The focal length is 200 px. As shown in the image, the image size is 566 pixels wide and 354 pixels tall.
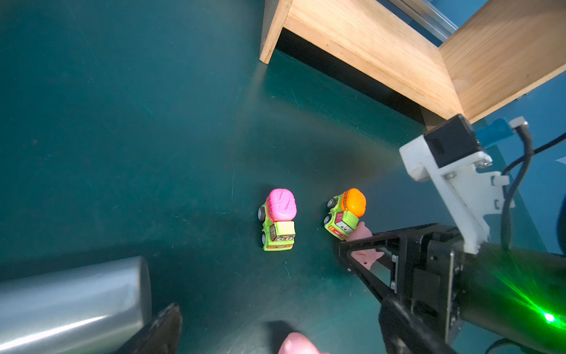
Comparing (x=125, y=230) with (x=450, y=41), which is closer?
(x=125, y=230)

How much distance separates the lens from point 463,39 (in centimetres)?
39.4

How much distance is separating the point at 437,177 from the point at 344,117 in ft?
0.679

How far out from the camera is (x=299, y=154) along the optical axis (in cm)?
25.2

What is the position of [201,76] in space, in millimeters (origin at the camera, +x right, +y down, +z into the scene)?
(-89, -128, 228)

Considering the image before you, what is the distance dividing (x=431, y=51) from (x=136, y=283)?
59.9 cm

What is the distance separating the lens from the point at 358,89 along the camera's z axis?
0.364 meters

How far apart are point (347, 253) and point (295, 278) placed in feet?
0.187

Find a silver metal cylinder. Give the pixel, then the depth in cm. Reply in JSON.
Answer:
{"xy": [70, 294], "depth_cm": 10.1}

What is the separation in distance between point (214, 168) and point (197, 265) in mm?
86

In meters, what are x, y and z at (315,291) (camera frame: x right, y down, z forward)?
(0.037, 0.090, 0.200)

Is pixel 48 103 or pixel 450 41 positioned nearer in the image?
pixel 48 103

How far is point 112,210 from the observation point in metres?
0.152

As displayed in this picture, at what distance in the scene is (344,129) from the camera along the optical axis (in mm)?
307

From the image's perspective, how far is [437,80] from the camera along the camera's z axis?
0.370 metres

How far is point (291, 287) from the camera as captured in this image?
191 mm

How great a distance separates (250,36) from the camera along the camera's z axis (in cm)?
28.7

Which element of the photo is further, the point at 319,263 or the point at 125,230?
the point at 319,263
